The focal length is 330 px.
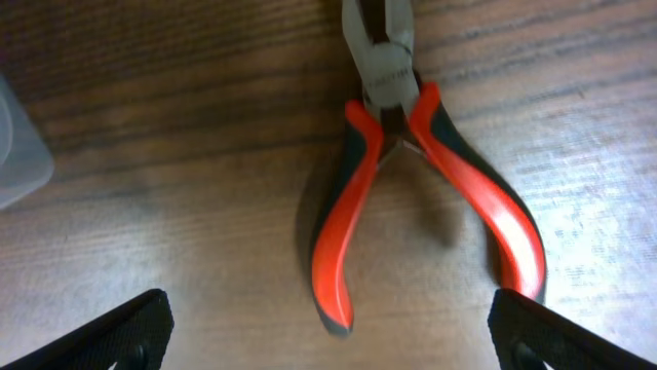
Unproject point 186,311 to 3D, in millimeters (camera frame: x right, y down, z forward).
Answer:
(-60, 55, 143)

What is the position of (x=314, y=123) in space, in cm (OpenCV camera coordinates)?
(-0.3, -1.8, 10.2)

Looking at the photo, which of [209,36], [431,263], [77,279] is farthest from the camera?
[77,279]

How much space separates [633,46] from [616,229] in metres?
0.055

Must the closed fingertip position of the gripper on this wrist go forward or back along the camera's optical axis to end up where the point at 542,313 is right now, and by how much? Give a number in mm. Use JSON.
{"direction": "back", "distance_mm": 19}

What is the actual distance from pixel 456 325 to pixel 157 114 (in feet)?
0.432

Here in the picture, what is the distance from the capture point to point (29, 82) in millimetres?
107

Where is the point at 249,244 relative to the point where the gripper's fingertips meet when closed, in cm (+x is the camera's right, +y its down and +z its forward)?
(-2.8, -1.3, 2.9)

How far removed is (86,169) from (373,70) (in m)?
0.106

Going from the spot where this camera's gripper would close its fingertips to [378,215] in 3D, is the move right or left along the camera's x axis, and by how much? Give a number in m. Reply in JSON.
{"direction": "right", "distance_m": 0.018}

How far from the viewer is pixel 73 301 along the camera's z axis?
0.150 metres

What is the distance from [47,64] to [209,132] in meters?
0.055

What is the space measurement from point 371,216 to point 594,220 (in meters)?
0.070

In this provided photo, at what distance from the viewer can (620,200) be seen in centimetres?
10.0

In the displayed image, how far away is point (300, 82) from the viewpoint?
9.7 centimetres

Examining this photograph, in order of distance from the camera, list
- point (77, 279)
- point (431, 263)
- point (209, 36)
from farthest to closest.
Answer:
point (77, 279)
point (431, 263)
point (209, 36)

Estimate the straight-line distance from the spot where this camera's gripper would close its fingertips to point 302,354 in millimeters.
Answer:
65

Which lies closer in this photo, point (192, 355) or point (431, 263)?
point (431, 263)

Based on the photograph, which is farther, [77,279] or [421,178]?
[77,279]

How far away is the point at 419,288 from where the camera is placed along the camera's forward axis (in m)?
0.123

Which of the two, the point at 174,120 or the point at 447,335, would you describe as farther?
the point at 447,335

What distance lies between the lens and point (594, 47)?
3.32 inches

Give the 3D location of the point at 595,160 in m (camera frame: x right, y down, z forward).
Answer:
(0.079, -0.007, 0.096)

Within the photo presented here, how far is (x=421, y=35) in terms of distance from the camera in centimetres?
8.8

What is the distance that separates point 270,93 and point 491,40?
0.203 feet

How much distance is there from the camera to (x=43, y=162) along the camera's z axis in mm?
119

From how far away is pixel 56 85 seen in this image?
0.106m
